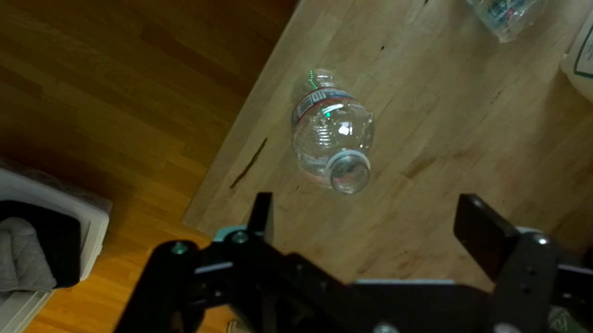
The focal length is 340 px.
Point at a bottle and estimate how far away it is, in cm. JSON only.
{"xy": [332, 119], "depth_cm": 23.4}
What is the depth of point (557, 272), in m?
0.095
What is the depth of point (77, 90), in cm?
127.6
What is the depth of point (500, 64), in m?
0.368
